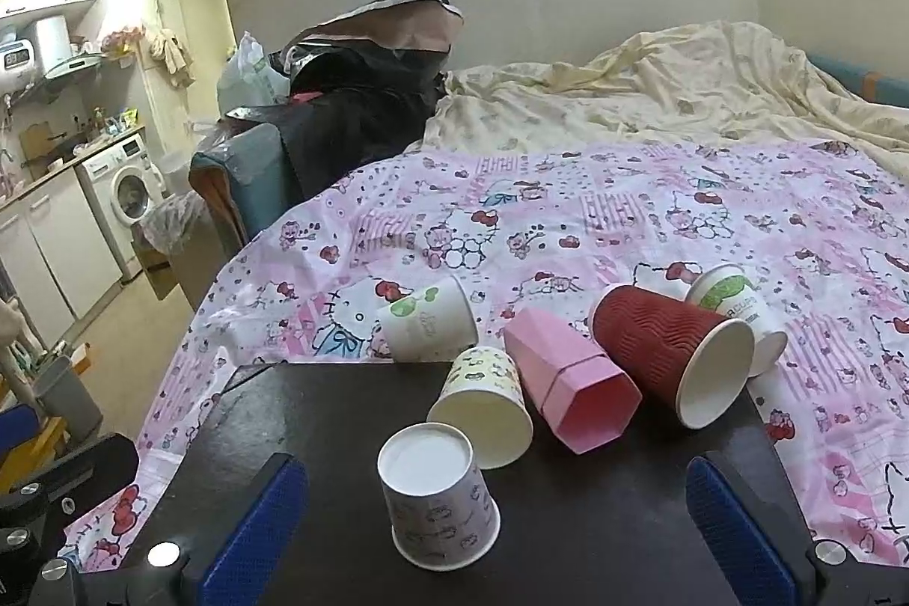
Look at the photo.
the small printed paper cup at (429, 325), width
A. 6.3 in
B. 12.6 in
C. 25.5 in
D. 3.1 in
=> D. 3.1 in
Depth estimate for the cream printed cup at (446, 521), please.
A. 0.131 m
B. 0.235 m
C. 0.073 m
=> B. 0.235 m
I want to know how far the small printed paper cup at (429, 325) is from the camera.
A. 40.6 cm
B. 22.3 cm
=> A. 40.6 cm
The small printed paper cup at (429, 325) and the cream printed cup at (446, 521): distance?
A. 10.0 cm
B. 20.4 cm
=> B. 20.4 cm
